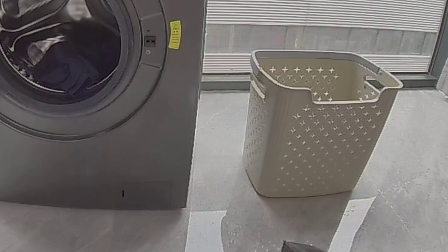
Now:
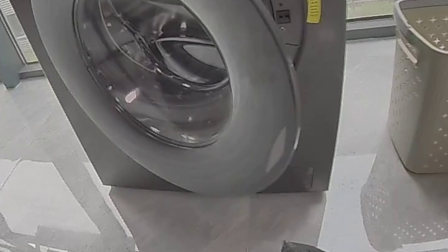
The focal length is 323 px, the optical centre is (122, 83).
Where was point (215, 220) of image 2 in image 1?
[81, 232]
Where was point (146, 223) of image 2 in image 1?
[14, 233]
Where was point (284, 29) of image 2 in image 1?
[149, 52]
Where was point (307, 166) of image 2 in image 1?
[167, 183]
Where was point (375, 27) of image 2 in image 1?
[240, 81]
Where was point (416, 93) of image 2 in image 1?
[264, 124]
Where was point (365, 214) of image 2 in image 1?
[220, 229]
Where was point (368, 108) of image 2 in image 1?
[226, 145]
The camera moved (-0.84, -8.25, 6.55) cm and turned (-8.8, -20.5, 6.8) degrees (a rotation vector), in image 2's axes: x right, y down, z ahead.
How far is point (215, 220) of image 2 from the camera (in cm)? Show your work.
Same point in image 1: (81, 232)
Lens distortion: too large to triangulate
Depth ≈ 71.7 cm
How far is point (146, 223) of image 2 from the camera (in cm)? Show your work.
Same point in image 1: (14, 233)
Lens distortion: too large to triangulate
Depth ≈ 77.3 cm
